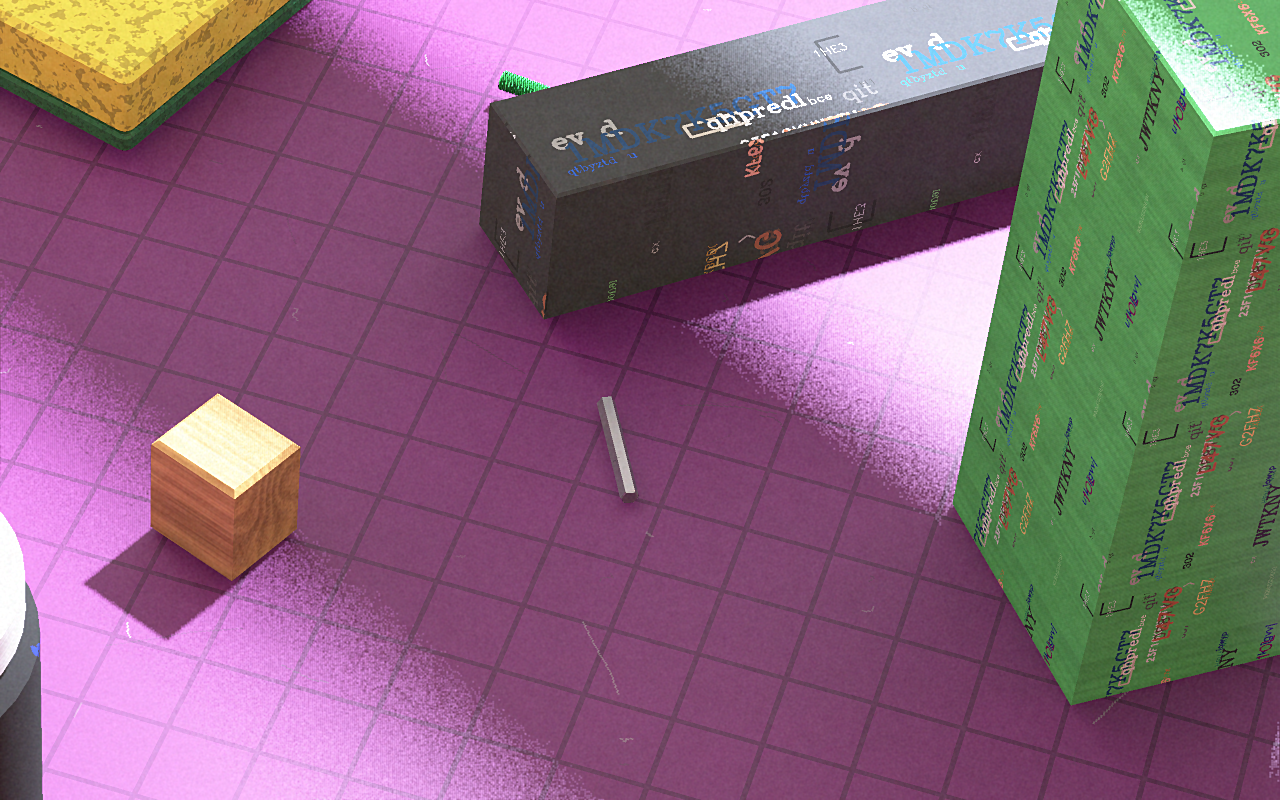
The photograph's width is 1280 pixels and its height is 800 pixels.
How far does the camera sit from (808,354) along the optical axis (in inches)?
43.81

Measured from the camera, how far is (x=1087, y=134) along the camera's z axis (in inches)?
37.69

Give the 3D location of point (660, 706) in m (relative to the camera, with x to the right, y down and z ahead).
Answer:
(0.005, 0.076, 1.019)

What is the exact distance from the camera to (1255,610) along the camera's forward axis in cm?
103.1

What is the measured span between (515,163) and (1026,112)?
0.149 metres

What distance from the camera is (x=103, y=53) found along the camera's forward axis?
113.2 cm

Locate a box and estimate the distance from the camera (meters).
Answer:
(759, 145), 1.104 meters

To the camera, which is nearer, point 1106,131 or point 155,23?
point 1106,131

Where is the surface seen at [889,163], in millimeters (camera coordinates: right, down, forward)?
(69, -65, 1135)

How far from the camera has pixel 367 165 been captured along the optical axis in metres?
1.150

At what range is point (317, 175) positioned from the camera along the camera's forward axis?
114.6cm

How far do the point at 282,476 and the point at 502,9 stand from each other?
0.743 feet

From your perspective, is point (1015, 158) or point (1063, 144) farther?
point (1015, 158)

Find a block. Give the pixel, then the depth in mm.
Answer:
(224, 486), 1014 mm

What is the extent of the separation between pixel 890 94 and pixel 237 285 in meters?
0.184

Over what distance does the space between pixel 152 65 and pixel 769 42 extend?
0.555ft

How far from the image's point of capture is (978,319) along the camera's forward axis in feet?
3.703

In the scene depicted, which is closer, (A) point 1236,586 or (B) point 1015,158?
(A) point 1236,586

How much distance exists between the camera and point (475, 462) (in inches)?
42.22
